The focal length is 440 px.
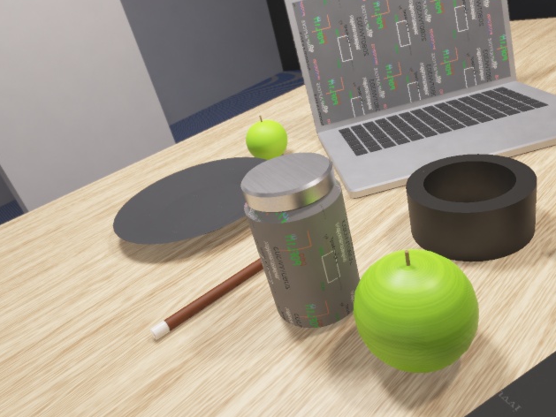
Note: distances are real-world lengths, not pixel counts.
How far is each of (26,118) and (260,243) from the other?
1.61m

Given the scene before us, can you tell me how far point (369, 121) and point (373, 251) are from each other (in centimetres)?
32.0

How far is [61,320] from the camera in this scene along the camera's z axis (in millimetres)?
431

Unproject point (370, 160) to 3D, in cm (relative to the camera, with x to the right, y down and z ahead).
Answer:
(11.7, -6.0, 54.0)

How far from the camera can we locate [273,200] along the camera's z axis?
278 millimetres

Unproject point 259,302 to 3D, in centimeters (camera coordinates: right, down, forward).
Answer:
(-1.5, 8.1, 37.7)

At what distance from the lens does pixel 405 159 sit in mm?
519

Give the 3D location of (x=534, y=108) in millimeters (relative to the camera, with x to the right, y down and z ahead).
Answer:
(338, -132, 553)

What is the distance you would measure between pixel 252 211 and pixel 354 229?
0.554ft

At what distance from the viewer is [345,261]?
311 mm

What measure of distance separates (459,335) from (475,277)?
110 mm

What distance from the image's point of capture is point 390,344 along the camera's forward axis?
0.25 m

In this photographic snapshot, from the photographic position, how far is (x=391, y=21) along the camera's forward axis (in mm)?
636

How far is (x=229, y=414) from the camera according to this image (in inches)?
11.32

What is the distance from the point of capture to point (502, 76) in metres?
0.66

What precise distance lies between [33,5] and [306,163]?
1649mm

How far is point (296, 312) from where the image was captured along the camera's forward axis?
1.060ft

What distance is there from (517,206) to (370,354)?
0.531 feet
